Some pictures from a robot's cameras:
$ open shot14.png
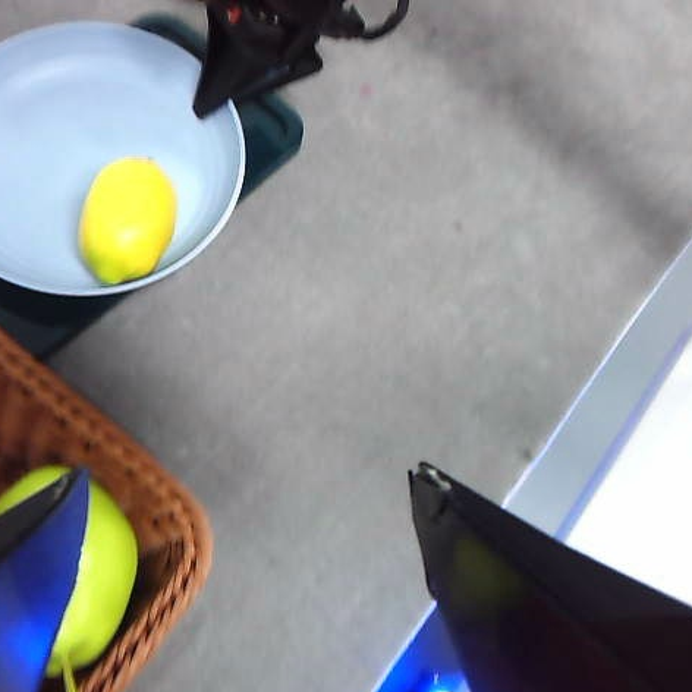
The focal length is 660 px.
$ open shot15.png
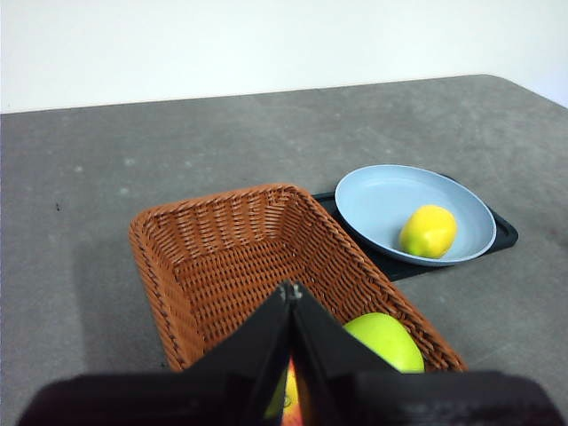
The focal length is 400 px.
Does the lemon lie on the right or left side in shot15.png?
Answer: right
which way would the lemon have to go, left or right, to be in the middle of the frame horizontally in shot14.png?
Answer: right
